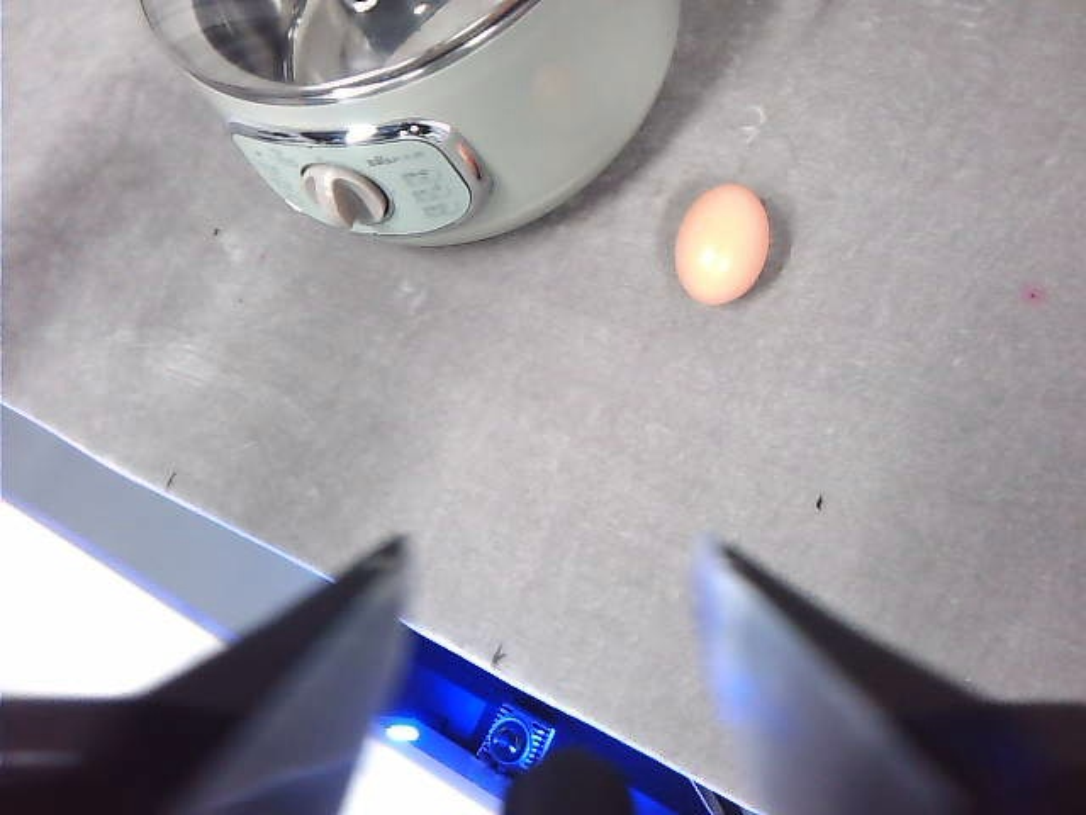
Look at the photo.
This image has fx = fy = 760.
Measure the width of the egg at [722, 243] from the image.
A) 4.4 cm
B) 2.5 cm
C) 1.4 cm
A
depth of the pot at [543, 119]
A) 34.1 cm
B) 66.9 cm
A
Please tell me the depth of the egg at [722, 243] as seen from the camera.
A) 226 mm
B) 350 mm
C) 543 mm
B
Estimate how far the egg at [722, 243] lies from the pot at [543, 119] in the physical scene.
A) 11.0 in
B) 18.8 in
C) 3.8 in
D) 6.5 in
C
